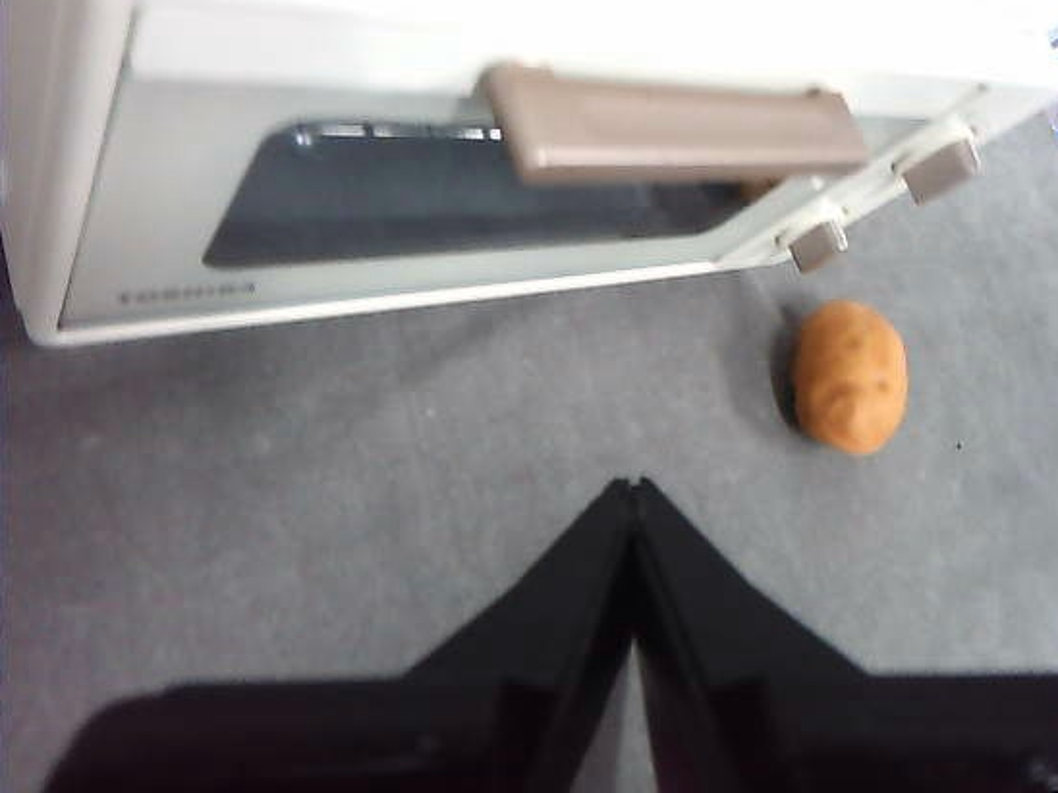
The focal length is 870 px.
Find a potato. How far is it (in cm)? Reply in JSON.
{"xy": [852, 373], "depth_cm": 46.5}
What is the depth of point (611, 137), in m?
0.215
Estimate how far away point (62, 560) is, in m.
0.281
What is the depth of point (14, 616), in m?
0.268
